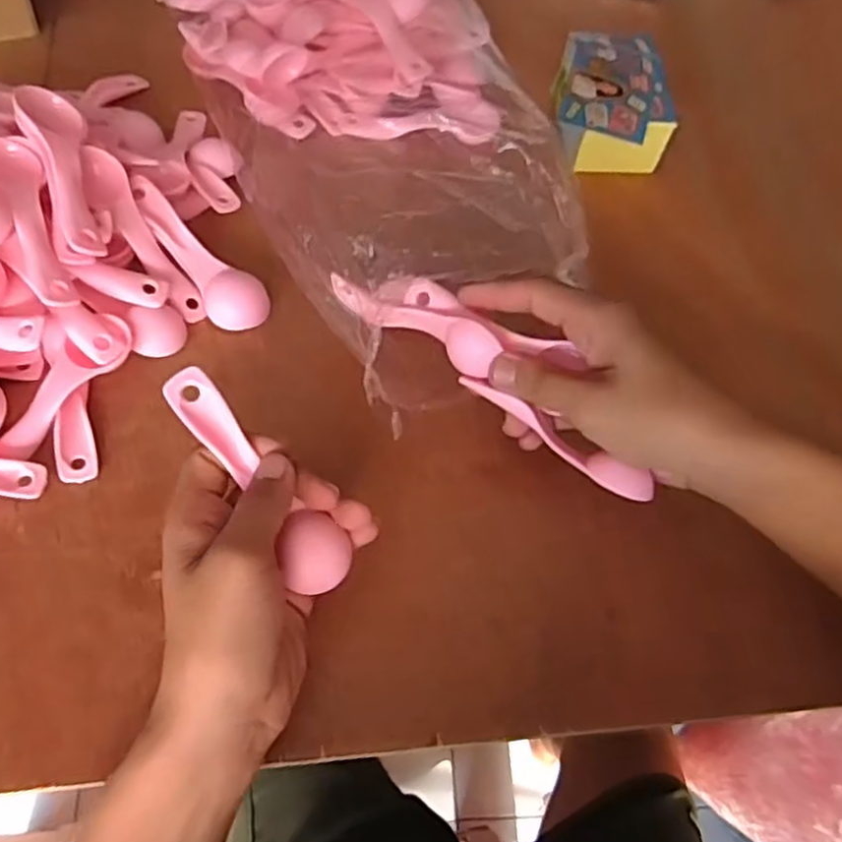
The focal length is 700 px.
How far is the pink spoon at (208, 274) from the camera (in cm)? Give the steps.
Edge pixels: (131, 182), (269, 312)
True size across the view ≈ 11.2 cm
Size in the image = √((269 - 131)² + (312 - 182)²) = 190 px
Depth = focal length × true size / size in the image = 700 × 11.2 / 190 = 41.3 cm
